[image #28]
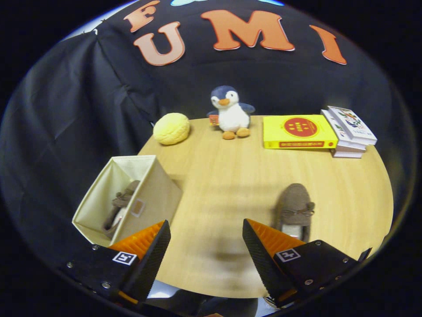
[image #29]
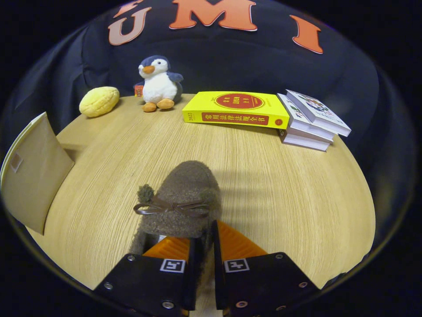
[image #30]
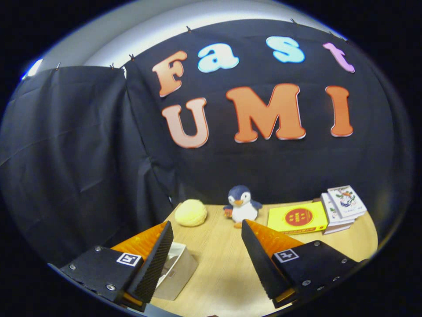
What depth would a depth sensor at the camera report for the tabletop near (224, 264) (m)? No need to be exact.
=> 0.40 meters.
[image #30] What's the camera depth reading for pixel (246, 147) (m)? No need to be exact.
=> 0.74 meters.
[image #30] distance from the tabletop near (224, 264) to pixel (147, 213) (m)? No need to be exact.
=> 0.76 meters.
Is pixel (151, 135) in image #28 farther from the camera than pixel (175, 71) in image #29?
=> Yes.
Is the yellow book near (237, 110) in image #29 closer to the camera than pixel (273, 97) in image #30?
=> Yes.
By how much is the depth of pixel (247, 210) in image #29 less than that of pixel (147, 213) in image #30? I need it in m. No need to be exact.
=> 0.74 meters.
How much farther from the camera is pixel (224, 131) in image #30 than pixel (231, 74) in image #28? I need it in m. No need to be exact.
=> 0.18 meters.
